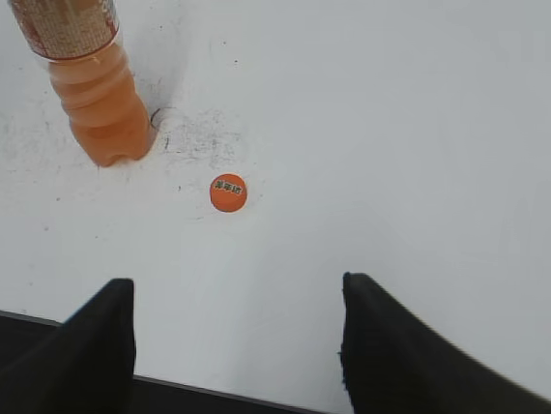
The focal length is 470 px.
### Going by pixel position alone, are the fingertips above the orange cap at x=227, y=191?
no

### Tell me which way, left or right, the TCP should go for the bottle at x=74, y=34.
left

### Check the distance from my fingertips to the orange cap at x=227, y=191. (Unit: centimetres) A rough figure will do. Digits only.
24

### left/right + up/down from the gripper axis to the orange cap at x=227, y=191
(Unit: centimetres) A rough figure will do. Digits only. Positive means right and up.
-1, -6

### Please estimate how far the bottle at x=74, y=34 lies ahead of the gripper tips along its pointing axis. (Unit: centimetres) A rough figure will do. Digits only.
20

